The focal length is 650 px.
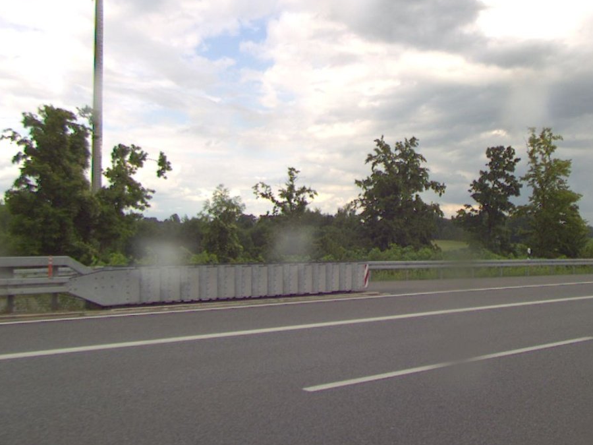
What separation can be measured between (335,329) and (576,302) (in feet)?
25.6

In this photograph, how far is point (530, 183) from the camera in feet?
155

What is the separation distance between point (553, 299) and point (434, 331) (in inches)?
277

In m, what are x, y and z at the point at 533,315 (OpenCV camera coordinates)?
(4.78, 1.81, 12.97)

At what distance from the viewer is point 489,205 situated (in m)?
43.4

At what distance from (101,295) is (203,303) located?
250 cm

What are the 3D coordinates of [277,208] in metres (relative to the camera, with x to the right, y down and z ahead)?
(-1.05, -0.75, 37.28)

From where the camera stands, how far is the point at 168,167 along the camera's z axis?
109 feet

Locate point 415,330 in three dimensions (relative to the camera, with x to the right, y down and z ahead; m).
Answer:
(2.03, 1.78, 11.02)

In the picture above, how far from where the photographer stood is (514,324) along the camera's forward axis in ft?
38.3

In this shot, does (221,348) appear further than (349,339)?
No

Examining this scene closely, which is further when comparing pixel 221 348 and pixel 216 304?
pixel 216 304

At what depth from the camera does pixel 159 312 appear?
13813 millimetres

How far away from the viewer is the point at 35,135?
1110 inches

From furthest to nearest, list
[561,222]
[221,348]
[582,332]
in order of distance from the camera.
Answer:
[561,222] → [582,332] → [221,348]

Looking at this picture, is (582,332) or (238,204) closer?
(582,332)

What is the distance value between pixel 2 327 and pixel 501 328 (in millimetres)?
8578

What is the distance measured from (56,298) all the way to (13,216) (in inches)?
655

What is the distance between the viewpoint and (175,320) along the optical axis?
12.4 m

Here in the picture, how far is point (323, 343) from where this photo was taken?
31.5 ft

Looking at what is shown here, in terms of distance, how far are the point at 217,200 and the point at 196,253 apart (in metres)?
4.53

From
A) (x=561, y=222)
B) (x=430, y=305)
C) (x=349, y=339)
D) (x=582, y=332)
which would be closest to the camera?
(x=349, y=339)

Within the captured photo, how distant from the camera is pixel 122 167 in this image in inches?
1244
